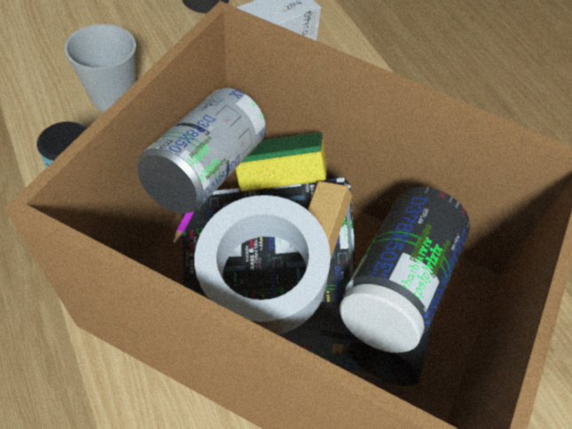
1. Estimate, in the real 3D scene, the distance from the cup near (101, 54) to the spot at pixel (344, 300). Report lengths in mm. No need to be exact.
507 mm.
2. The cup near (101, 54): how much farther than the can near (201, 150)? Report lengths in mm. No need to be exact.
302 mm.
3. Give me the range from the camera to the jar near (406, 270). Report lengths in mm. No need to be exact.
487 mm.
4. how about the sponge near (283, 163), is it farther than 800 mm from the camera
No.
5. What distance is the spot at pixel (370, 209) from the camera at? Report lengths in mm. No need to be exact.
711 mm.
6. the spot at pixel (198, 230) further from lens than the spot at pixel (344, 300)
Yes.
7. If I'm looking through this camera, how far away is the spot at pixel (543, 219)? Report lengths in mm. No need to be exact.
568 mm.
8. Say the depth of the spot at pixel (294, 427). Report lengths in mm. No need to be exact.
510 mm.
